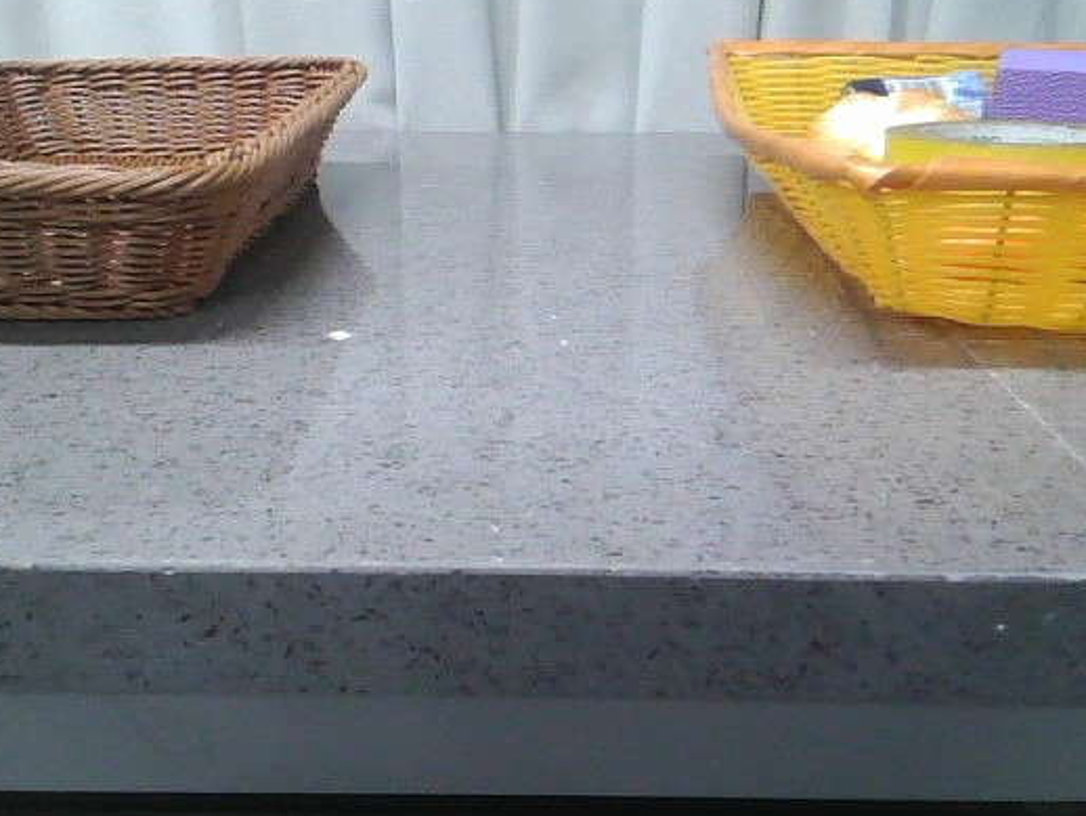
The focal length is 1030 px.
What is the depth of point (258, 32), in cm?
80.9
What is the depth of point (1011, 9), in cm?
80.5
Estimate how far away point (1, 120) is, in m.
0.635
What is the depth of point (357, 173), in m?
0.852
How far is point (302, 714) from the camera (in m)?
0.293
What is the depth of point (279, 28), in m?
0.804
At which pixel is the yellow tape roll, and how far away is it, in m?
(963, 137), 0.510 m
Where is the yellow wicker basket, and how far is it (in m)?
(1032, 240), 0.344 m
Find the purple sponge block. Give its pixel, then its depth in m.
(1024, 84), 0.592 m
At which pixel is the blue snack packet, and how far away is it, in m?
(963, 93), 0.633 m
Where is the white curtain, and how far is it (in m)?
(451, 26), 0.799 m
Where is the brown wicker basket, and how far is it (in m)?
(5, 187), 0.352 m
